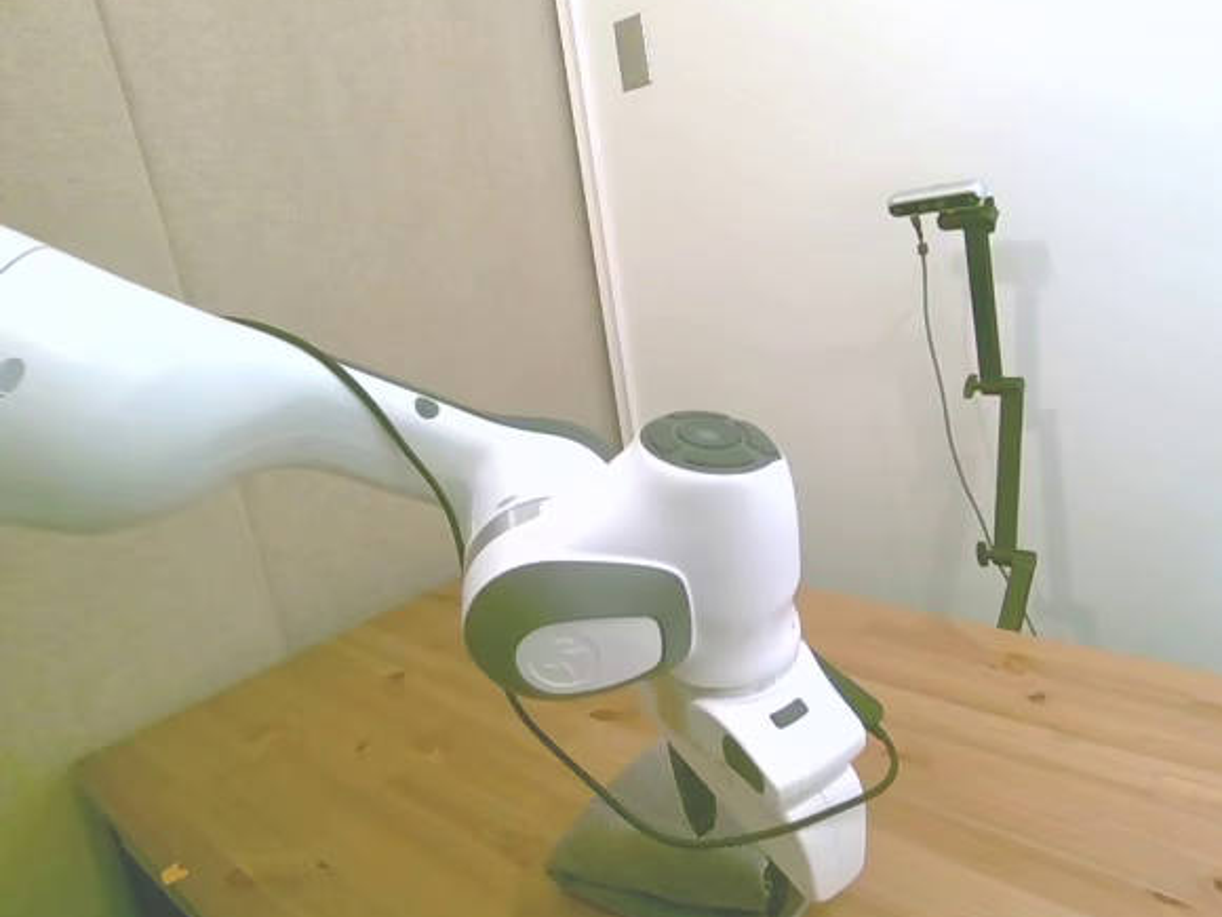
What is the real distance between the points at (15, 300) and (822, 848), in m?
0.43
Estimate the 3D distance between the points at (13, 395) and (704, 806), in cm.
47.9
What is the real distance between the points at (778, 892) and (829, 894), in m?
0.08
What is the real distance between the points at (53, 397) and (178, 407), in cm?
4.1
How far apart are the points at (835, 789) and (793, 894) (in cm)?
12.8
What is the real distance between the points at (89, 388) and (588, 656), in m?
0.23
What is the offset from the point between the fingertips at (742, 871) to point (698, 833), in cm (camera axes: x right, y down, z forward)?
-3.0, -1.5, 2.4
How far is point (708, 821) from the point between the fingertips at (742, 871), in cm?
4.1
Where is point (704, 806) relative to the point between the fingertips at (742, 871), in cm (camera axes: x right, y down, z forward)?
-2.6, -3.8, 1.7
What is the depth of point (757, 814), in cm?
47.5
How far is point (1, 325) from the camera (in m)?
0.29
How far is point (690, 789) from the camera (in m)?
0.58
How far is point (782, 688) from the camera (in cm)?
44.6
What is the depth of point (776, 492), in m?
0.40
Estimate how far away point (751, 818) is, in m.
0.48
